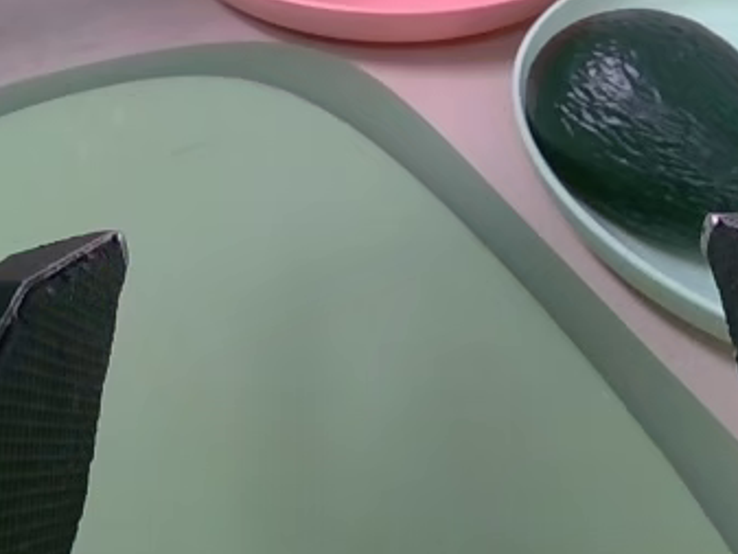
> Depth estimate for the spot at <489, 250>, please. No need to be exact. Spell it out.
twenty-four centimetres
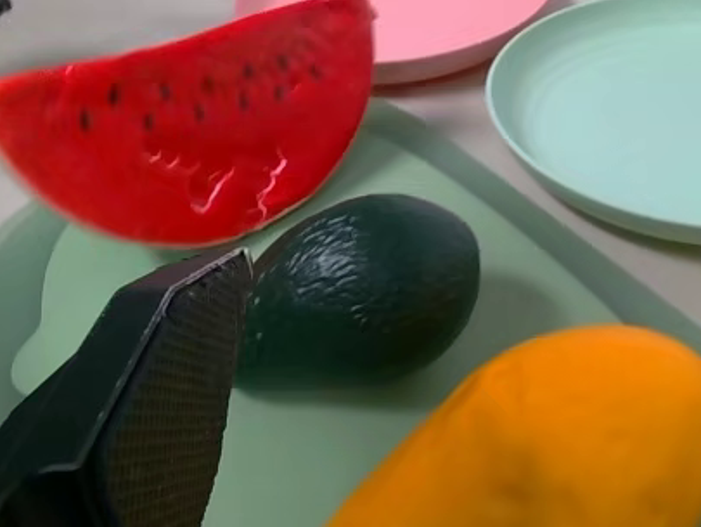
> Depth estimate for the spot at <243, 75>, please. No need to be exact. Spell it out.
twenty-seven centimetres
